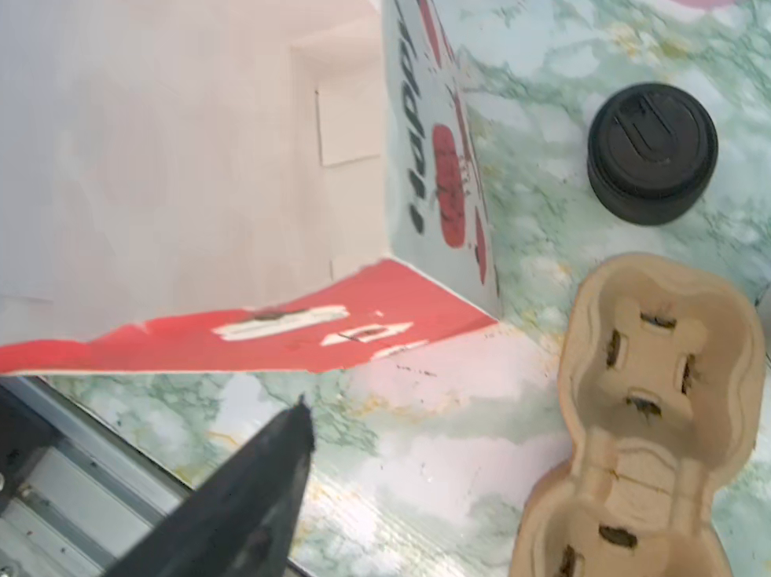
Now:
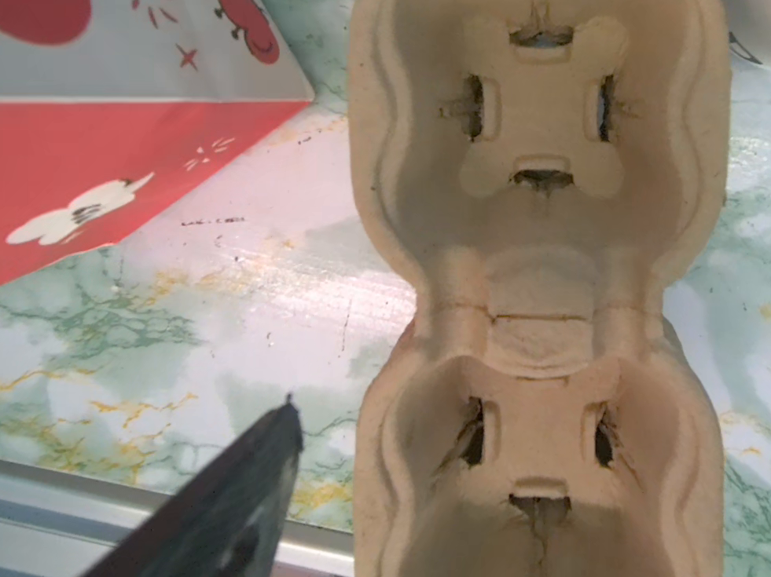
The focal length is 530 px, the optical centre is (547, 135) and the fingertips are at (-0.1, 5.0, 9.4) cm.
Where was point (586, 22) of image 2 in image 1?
[684, 319]
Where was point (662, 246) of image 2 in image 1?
[716, 463]
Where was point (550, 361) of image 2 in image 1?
[644, 515]
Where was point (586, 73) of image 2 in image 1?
[680, 348]
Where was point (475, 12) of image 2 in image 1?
[625, 296]
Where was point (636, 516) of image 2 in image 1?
out of view
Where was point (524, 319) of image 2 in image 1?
[634, 482]
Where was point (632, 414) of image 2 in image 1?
out of view
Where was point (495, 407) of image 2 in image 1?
[582, 557]
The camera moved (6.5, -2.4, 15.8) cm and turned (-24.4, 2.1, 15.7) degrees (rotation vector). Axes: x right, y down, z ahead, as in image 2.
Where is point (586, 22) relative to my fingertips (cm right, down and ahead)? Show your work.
Same point in image 1: (684, 319)
Lens distortion: small
Without the rotation = (684, 319) rotated by (24.4, -2.1, -15.7) degrees = (671, 50)
Disparity in x = 671 − 586 = 85 px
Pixels from centre = 671 − 547 = 124 px
Depth = (focal length × move right − pixels from centre × move ahead) / disparity = (530 × 6.5 − 124 × 15.8) / 85 = (3445 − 1959.2) / 85 = 1485.8 / 85 = 17.5 cm
Right of the camera ≈ 1.3 cm
Down from the camera ≈ -3.5 cm
Offset = (right, down, depth) − fingertips = (1.3, -3.5, 17.5) − (-0.1, 5.0, 9.4) = (1.4, -8.5, 8.1) cm
Would the fingertips close on that exact spot? no
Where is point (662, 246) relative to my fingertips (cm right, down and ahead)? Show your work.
Same point in image 1: (716, 463)
Lens distortion: small, but non-square pixels can throw off triangulation
Estimated depth ≈ 15.3 cm
Right of the camera ≈ 3.3 cm
Down from the camera ≈ 3.0 cm
Offset = (right, down, depth) − fingertips = (3.3, 3.0, 15.3) − (-0.1, 5.0, 9.4) = (3.4, -2.0, 5.9) cm
Would the fingertips close on that exact spot? no
